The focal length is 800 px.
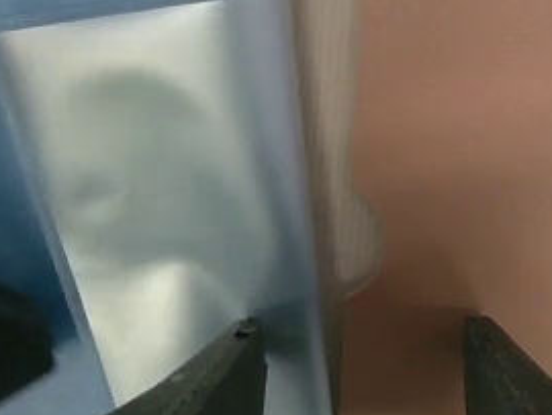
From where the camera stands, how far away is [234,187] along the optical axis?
142 mm

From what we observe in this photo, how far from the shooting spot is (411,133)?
0.144m

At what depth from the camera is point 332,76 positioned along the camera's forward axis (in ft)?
0.476

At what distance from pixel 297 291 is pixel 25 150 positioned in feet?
0.174

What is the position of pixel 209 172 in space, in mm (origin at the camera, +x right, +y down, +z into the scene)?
(-11, -6, 141)

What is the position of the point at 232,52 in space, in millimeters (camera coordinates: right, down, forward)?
(-7, -25, 132)

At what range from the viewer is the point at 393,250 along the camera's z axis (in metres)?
0.151

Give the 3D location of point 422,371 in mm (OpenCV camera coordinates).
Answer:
(29, 33, 158)

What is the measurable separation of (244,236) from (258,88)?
27mm

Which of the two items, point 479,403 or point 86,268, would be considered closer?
point 479,403

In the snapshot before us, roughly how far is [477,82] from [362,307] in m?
0.048

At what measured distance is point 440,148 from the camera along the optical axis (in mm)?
143

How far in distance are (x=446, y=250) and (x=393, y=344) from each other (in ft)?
0.073

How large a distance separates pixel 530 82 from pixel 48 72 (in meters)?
0.081

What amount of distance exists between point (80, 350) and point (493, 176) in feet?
0.278

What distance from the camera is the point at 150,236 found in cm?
14.6

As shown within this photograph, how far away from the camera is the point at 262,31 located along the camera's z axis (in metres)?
0.133

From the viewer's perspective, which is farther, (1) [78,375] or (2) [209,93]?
(1) [78,375]

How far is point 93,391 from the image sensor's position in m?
0.162

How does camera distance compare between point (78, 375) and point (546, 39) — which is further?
point (78, 375)

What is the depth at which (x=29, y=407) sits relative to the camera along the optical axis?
0.166m
